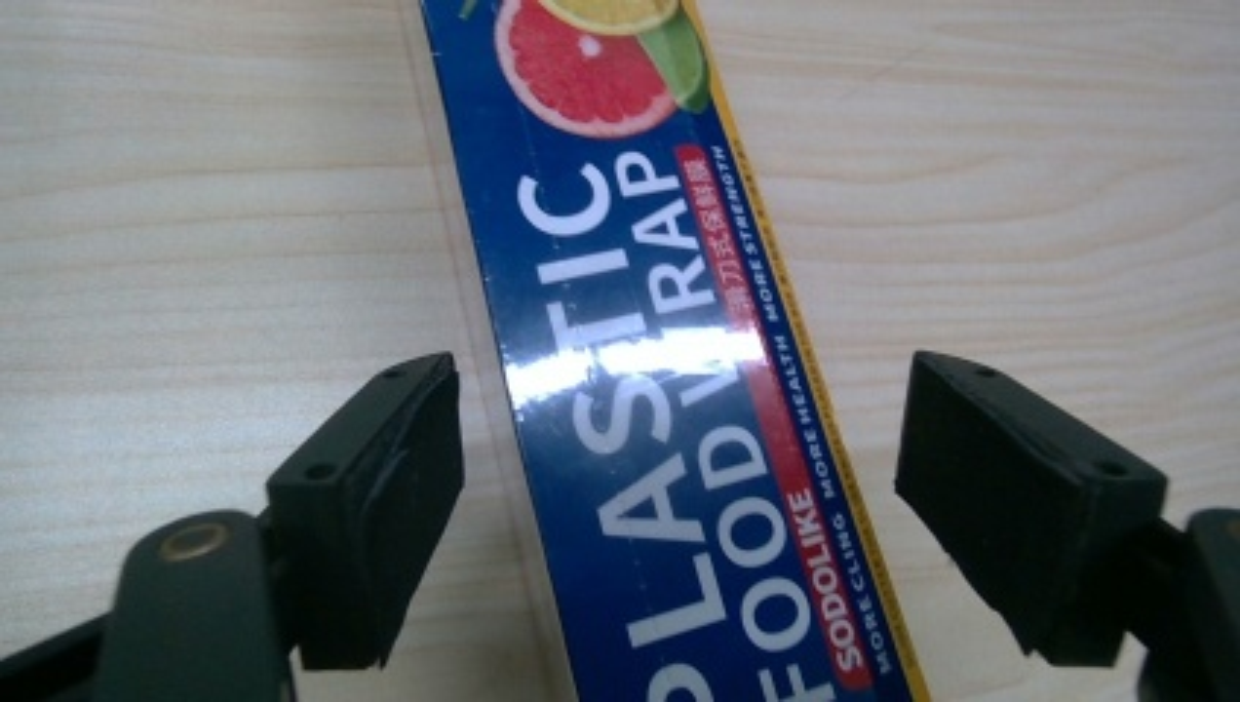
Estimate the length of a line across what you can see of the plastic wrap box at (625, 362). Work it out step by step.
Physical size ≈ 4.8 cm
Opposite edges: (506, 391), (802, 320)
Size in pixels = √((802 - 506)² + (391 - 320)²) = 304 px
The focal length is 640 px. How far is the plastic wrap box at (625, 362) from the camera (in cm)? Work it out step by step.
Distance = focal length · physical size / size in pixels = 640 · 4.8 / 304 = 10.1 cm
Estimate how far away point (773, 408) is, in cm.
9.4
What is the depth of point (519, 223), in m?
0.095
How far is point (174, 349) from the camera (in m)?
0.128
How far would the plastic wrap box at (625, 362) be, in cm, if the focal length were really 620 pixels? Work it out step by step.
Distance = focal length · physical size / size in pixels = 620 · 4.8 / 304 = 9.8 cm
